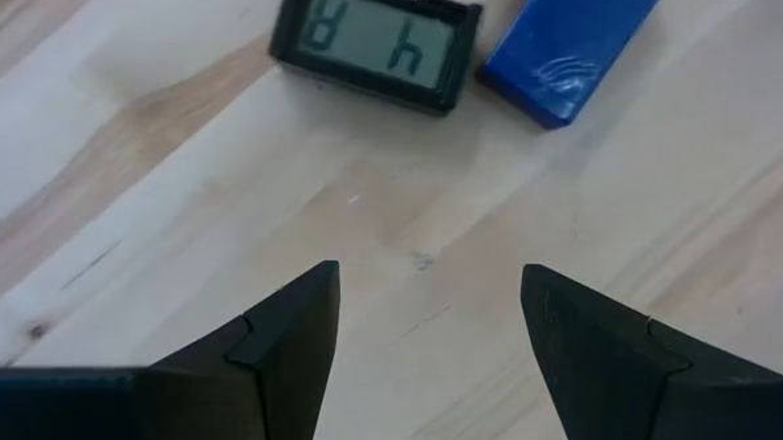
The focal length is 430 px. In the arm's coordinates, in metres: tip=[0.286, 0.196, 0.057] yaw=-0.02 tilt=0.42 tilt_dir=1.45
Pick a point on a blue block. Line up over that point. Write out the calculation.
Blue block: pixel (578, 36)
Going straight down, the gripper lands at: (416, 276)
Offset right in the picture ≈ 0.049 m
Offset up in the picture ≈ 0.075 m
Picture right, in the arm's axes = (cos(yaw), sin(yaw)) = (cos(-0.02), sin(-0.02)) = (1.000, -0.020)
Picture up, in the arm's axes = (-sin(yaw), cos(yaw)) = (0.020, 1.000)
Move = offset right * picture right + offset up * picture up = 0.049 * (1.000, -0.020) + 0.075 * (0.020, 1.000) = (0.051, 0.074) m
Target = tip + move = (0.286, 0.196) + (0.051, 0.074) = (0.337, 0.270) m
Distance to move = sqrt(0.051^2 + 0.074^2) = 0.090 m
Lined up before the move (within 0.02 m)? 0.090 >= 0.02, so no
